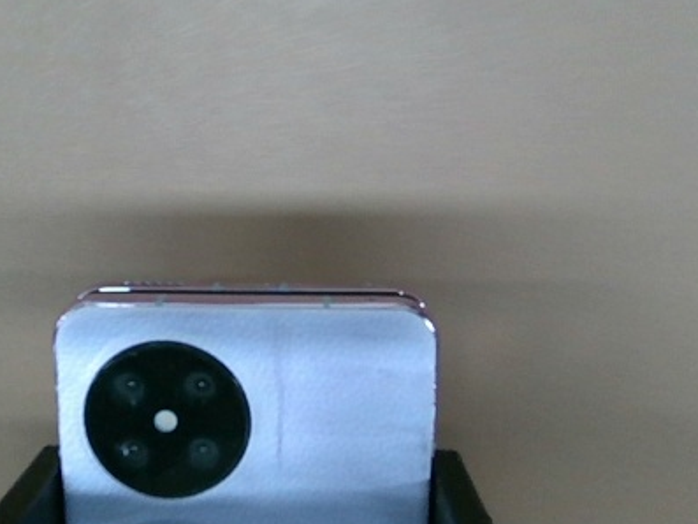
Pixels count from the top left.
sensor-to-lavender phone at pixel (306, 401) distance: 133 mm.
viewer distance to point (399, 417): 137 mm.
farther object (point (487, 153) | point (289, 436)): Point (487, 153).
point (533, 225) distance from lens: 194 mm.
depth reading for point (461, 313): 197 mm.
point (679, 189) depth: 195 mm.
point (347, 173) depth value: 187 mm.
